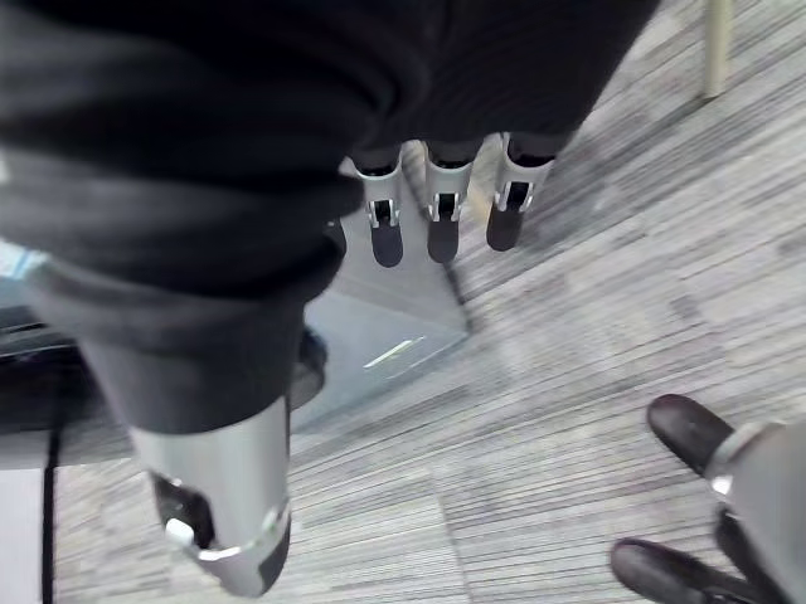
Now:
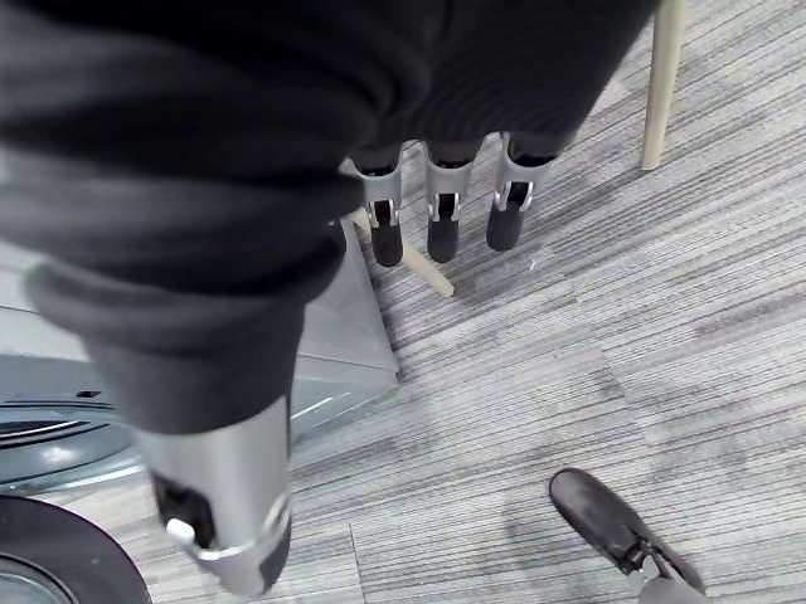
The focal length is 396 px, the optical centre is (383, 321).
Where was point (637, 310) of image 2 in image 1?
[714, 235]
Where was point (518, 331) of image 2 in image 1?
[587, 271]
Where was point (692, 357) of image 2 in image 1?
[776, 276]
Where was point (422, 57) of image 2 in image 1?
on the gripper
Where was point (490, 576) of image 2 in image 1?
[578, 507]
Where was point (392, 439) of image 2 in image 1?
[465, 387]
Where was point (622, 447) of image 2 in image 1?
[709, 372]
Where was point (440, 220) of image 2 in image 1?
on the gripper
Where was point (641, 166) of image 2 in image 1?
[705, 94]
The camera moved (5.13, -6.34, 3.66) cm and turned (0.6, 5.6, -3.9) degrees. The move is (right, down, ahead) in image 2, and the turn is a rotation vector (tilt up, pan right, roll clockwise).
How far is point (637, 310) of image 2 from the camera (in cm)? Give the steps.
In image 1: (714, 235)
Lens distortion: small
Without the rotation = (714, 235) rotated by (-0.6, -5.6, 3.9) degrees = (657, 265)
Parallax in y = 265 - 310 = -45 px
Pixels from centre = 265 - 321 = -56 px
Depth = (focal length × move down - pixels from centre × move ahead) / parallax = (396 × (-6.34) - (-56) × 3.66) / (-45) = (-2510.64 - (-204.96)) / (-45) = -2305.68 / (-45) = 51.2 cm
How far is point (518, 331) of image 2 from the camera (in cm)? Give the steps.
In image 1: (587, 271)
Lens distortion: small
Without the rotation = (587, 271) rotated by (-0.6, -5.6, 3.9) degrees = (543, 289)
Parallax in y = 289 - 331 = -42 px
Pixels from centre = 289 - 321 = -32 px
Depth = (focal length × move down - pixels from centre × move ahead) / parallax = (396 × (-6.34) - (-32) × 3.66) / (-42) = (-2510.64 - (-117.12)) / (-42) = -2393.52 / (-42) = 57.0 cm
